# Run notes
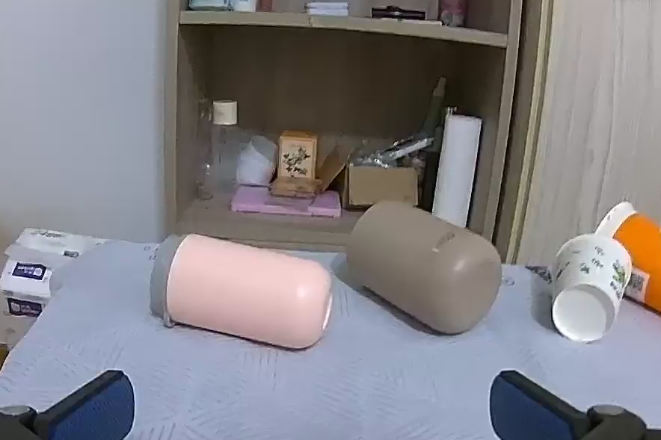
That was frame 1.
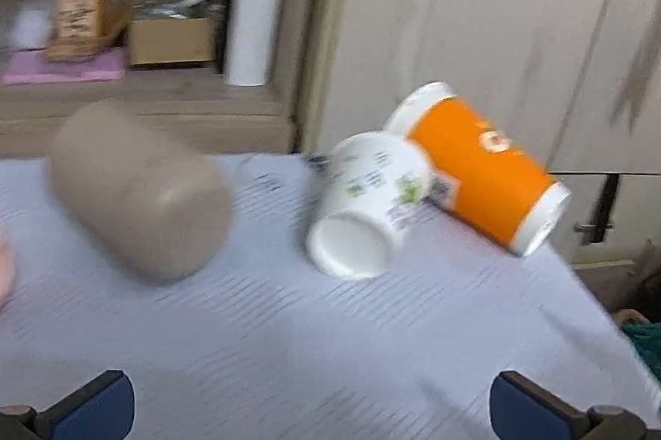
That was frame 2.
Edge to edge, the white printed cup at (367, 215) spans 6.2 centimetres.
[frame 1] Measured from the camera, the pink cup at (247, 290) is 35.1 centimetres away.
